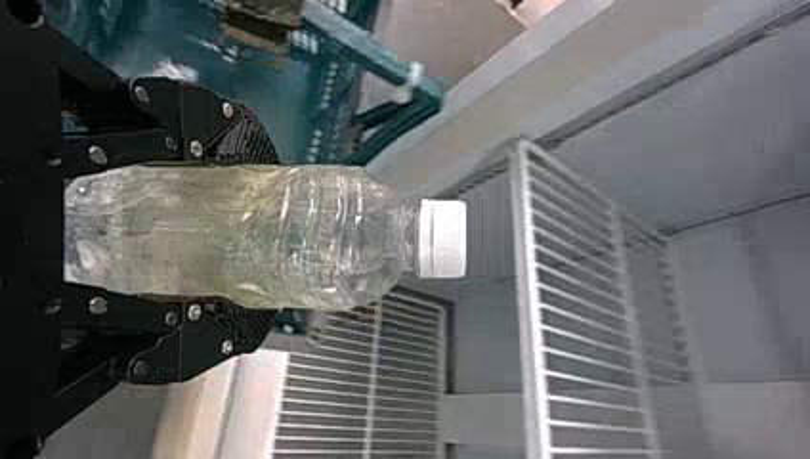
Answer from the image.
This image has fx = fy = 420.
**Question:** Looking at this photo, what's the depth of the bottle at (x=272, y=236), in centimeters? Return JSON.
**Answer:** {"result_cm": 13.7}

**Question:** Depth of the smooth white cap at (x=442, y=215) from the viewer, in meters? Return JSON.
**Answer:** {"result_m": 0.149}

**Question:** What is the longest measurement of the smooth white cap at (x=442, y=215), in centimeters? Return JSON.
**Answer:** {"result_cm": 2.7}

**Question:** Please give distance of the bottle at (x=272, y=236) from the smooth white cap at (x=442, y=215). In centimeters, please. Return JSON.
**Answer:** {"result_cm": 5.9}

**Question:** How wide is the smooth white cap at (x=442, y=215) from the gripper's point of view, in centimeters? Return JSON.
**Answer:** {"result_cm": 1.7}

